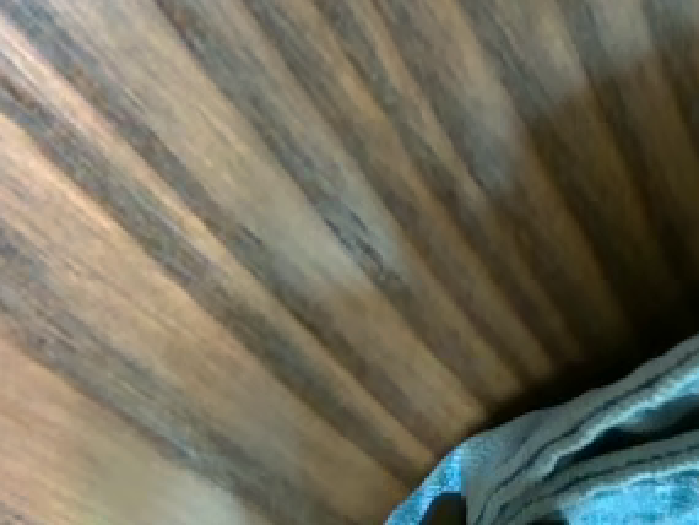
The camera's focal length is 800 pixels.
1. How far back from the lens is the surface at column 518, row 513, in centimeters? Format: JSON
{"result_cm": 9}
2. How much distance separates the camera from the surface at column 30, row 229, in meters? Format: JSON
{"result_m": 0.09}
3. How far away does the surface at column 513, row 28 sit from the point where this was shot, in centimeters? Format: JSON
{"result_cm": 7}
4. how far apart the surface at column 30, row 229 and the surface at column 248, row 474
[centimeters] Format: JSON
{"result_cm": 5}
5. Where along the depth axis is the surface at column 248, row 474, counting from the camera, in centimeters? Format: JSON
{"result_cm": 12}
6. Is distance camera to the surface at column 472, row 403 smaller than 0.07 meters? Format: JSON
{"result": false}
